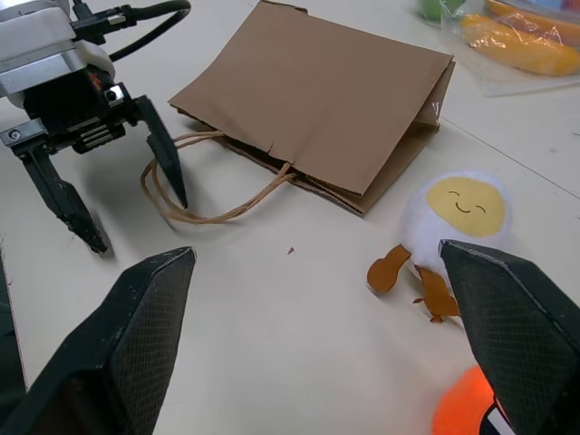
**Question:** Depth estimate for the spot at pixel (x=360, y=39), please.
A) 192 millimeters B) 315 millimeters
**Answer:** B

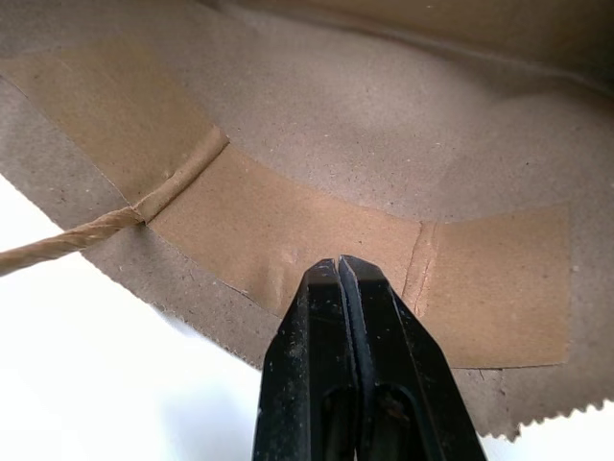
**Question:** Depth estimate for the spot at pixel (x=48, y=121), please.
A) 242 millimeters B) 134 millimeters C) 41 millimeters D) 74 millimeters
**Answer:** B

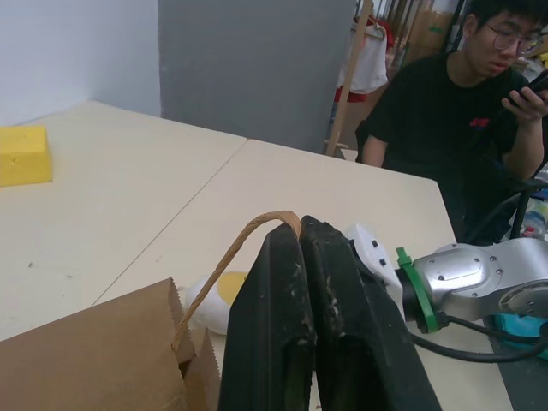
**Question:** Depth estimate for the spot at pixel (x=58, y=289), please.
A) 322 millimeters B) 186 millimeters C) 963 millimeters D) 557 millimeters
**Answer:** A

